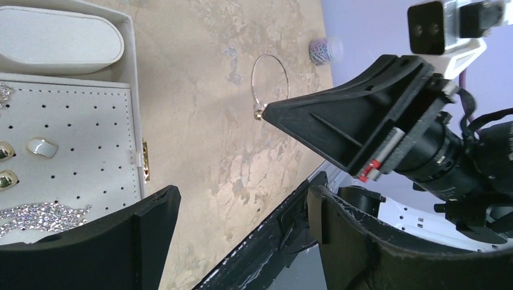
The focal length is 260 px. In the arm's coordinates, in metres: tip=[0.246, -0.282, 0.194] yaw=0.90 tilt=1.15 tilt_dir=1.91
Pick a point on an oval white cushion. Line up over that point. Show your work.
Oval white cushion: at (55, 42)
Spot straight below the gripper: (114, 177)
Offset right in the image ≈ -0.071 m
Offset up in the image ≈ 0.089 m
Image right, in the arm's axes = (cos(yaw), sin(yaw)) = (cos(0.90), sin(0.90)) = (0.622, 0.783)
Image up, in the arm's axes = (-sin(yaw), cos(yaw)) = (-0.783, 0.622)
Move = offset right × image right + offset up × image up = -0.071 × (0.622, 0.783) + 0.089 × (-0.783, 0.622) = (-0.114, 0.000) m
Goal = tip + move = (0.246, -0.282) + (-0.114, 0.000) = (0.132, -0.282) m
Length of the move = √((-0.114)² + 0.000²) = 0.114 m
Already lined up (within 0.02 m)? 0.114 ≥ 0.02, so no
